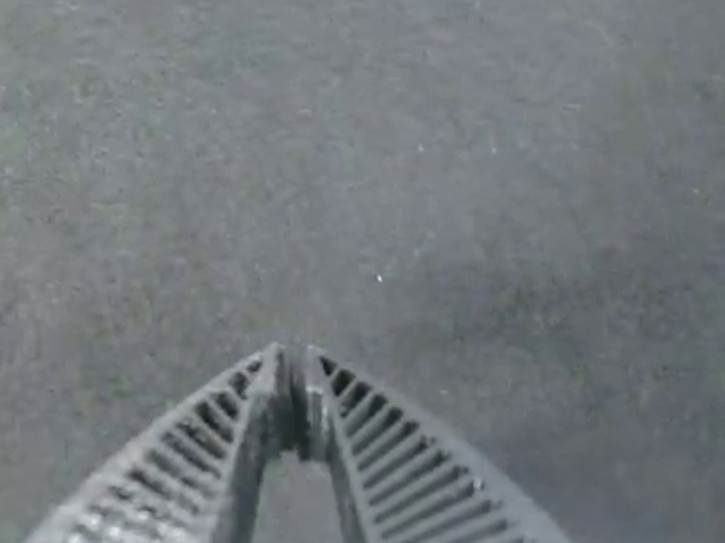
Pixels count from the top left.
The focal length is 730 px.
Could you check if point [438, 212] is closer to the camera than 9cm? nope
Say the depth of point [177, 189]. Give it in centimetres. approximately 18.3cm
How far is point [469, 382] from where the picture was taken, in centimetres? approximately 16.7cm
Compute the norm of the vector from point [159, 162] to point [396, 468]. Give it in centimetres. approximately 11.5cm
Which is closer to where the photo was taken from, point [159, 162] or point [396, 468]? point [396, 468]
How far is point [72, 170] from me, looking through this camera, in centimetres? approximately 18.5cm
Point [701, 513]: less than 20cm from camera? yep
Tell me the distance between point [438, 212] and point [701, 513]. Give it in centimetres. approximately 8.7cm
